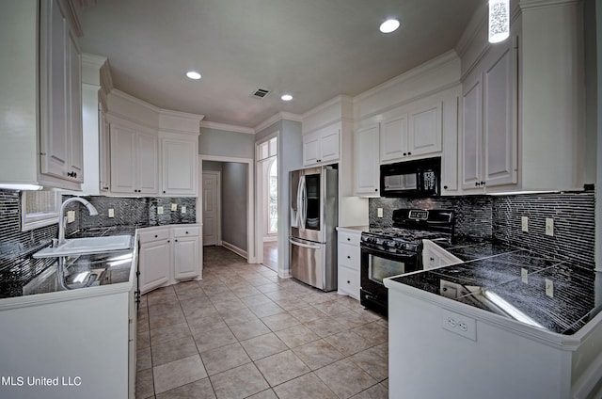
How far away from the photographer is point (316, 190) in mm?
3713

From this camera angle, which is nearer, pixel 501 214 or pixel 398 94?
pixel 501 214

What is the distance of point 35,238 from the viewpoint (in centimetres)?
203

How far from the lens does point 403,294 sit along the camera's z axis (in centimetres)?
126

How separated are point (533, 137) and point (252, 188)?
4284 millimetres

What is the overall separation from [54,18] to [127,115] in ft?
8.18

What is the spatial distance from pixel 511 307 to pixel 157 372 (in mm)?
2297

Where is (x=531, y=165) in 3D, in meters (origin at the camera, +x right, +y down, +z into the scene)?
(1.30, -0.19, 1.51)

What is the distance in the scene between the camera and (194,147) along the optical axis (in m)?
4.31

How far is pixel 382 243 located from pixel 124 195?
3290 millimetres

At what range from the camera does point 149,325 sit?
2734 mm

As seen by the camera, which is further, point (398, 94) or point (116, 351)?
point (398, 94)

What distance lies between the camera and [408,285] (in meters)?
1.23

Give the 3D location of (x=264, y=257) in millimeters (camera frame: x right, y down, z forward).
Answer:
(-781, 1248, 5770)

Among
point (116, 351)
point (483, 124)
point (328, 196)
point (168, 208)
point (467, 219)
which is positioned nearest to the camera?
point (116, 351)

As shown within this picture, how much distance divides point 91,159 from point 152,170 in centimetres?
126

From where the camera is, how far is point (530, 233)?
194 centimetres

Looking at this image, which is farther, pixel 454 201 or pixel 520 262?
pixel 454 201

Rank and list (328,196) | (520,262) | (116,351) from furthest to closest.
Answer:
(328,196), (520,262), (116,351)

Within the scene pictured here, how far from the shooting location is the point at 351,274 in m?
3.40

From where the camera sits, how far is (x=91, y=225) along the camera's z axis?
3.38m

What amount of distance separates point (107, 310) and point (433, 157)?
9.45ft

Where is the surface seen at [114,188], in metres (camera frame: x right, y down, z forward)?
(-2.34, -0.14, 3.35)
